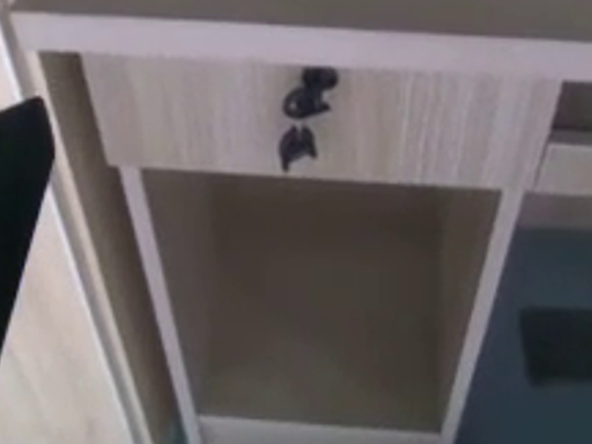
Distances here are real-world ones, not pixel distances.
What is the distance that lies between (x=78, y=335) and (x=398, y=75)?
1.288 feet

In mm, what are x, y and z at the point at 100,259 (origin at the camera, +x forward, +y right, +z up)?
(715, -154, -30)

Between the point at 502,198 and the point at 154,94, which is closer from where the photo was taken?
the point at 154,94

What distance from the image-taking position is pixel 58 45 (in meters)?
0.52

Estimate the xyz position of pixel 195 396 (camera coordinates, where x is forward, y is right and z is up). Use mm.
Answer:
(954, -103, -182)

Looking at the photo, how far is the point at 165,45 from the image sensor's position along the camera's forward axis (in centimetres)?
51.2

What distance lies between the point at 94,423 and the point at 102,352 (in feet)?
0.47

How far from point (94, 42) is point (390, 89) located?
0.18 m

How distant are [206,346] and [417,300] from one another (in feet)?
0.84

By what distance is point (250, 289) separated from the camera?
3.522 ft

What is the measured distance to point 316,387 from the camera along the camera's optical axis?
3.306 ft

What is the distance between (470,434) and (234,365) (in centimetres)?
29.7

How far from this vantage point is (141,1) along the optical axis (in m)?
0.51

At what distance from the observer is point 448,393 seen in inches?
35.52

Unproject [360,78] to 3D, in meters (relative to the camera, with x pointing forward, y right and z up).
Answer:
(0.535, 0.039, 0.085)

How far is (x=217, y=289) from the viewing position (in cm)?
103.6

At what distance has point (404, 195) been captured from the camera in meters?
1.15

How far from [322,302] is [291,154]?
1.722 feet

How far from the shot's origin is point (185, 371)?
0.89 m
